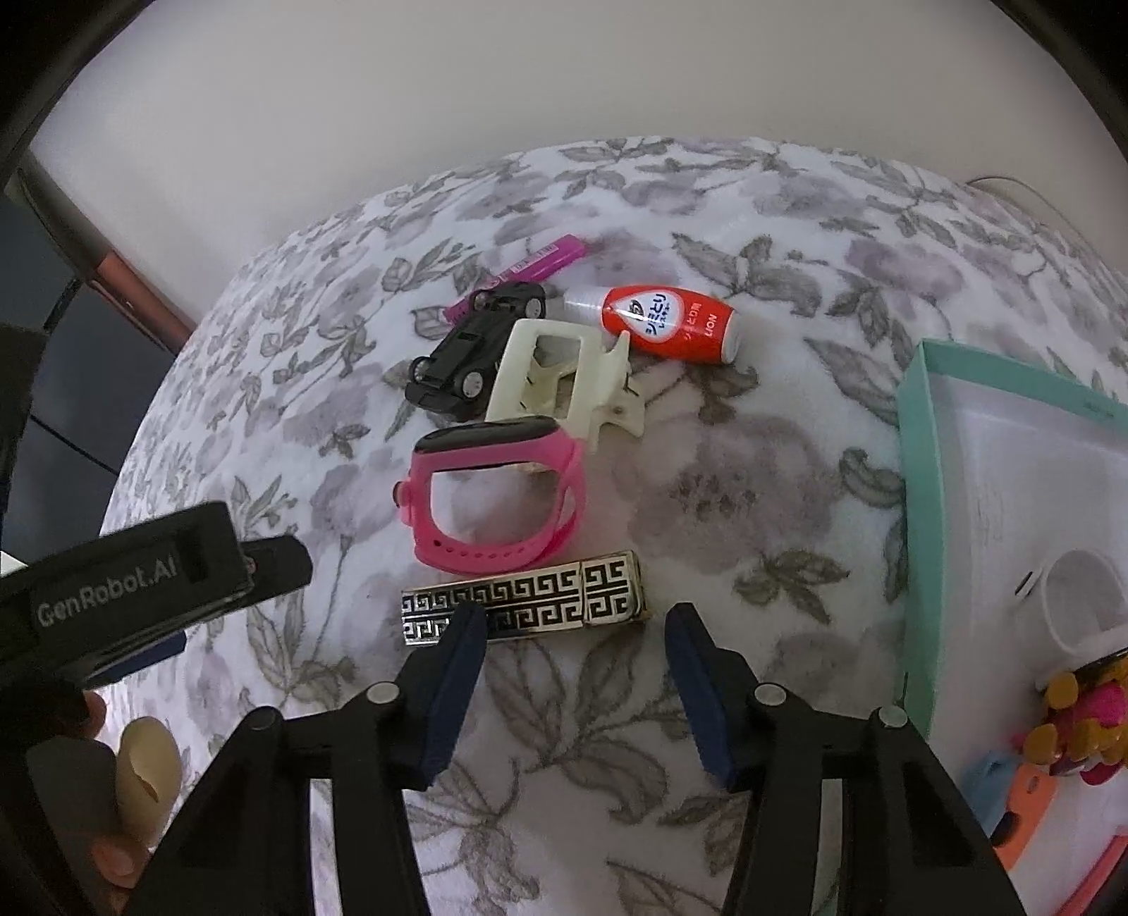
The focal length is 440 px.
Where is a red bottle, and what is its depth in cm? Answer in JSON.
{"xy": [670, 321], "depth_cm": 14.7}
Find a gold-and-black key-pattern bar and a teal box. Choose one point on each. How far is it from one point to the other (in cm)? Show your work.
Gold-and-black key-pattern bar: at (522, 596), depth ≈ 12.2 cm
Teal box: at (917, 459), depth ≈ 10.2 cm
Gap across the image ≈ 12.7 cm
Depth gap = 12.2 - 10.2 = 2.0 cm
Total distance = √(gap across the image² + depth gap²) = √(12.7² + 2.0²) = 12.9 cm
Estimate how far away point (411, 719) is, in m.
0.067
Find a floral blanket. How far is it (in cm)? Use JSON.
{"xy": [706, 494], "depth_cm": 13.6}
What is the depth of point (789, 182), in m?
0.188
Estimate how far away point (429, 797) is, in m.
0.120
